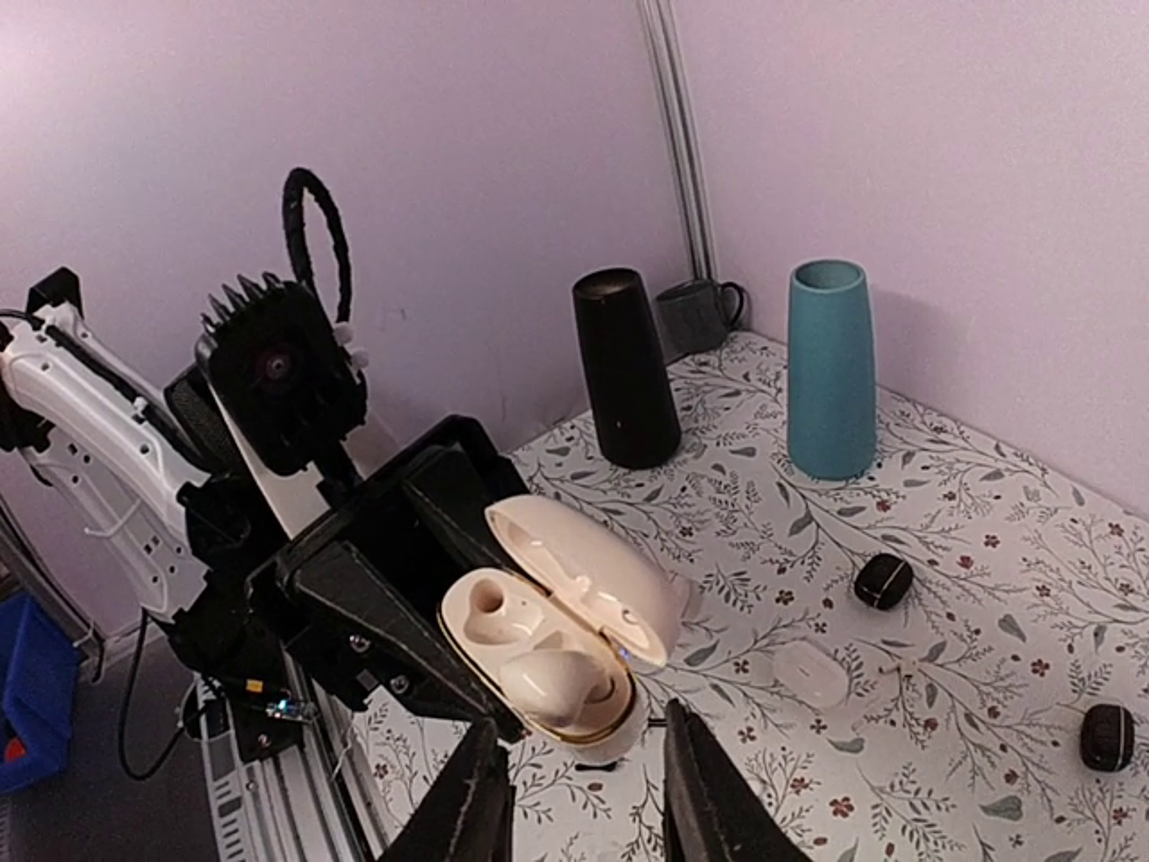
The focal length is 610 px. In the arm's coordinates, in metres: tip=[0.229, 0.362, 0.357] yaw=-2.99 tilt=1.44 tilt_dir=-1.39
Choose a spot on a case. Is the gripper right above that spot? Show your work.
Case: at (539, 629)
Where the gripper would land: below the picture
Offset right in the picture ≈ -0.011 m
Offset up in the picture ≈ 0.031 m
Picture right, in the arm's axes = (cos(yaw), sin(yaw)) = (cos(-2.99), sin(-2.99)) = (-0.989, -0.151)
Picture up, in the arm's axes = (-sin(yaw), cos(yaw)) = (0.151, -0.989)
Move = offset right · picture right + offset up · picture up = -0.011 · (-0.989, -0.151) + 0.031 · (0.151, -0.989) = (0.016, -0.029) m
New position = tip + move = (0.229, 0.362) + (0.016, -0.029) = (0.245, 0.333) m
Length of the move = √(0.016² + (-0.029)²) = 0.033 m
Lined up (within 0.02 m)? 0.033 ≥ 0.02, so no
